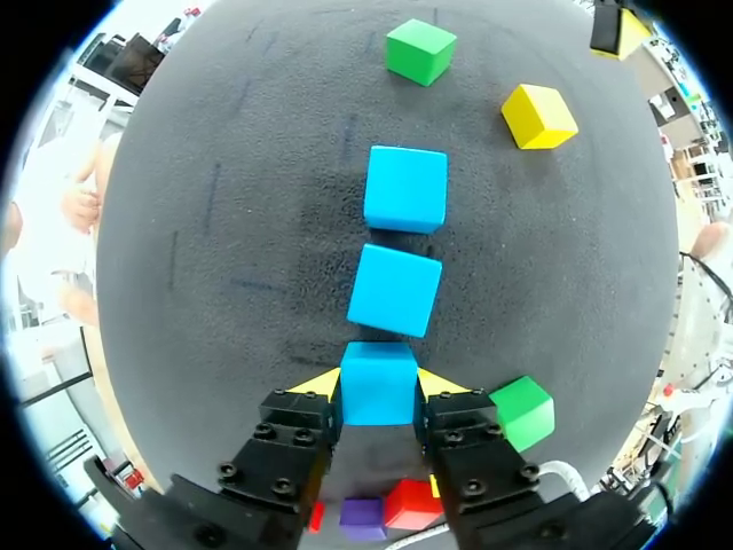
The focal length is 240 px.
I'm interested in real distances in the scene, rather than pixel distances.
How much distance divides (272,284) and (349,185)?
0.216 feet

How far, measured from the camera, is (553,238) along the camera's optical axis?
0.368 ft

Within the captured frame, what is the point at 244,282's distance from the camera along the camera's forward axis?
0.12 meters

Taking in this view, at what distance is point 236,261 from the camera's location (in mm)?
119

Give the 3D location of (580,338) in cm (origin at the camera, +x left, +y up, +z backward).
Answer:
(-13.6, -3.9, -11.6)

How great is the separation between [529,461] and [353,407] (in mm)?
164

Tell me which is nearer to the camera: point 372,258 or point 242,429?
point 372,258

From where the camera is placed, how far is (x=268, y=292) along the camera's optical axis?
120 millimetres

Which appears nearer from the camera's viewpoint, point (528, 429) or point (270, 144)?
point (528, 429)

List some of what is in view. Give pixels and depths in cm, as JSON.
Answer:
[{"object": "blue cube", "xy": [378, 384], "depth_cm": 9.2}]

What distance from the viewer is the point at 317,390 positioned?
0.08 metres

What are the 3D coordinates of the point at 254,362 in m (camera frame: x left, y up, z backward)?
(0.072, -0.048, -0.123)

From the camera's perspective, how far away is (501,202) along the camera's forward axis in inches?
4.42

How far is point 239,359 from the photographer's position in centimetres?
12.3

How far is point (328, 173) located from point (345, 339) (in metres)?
0.09

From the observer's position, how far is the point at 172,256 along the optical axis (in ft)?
0.40

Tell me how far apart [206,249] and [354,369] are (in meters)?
0.11

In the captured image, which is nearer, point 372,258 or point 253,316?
point 372,258
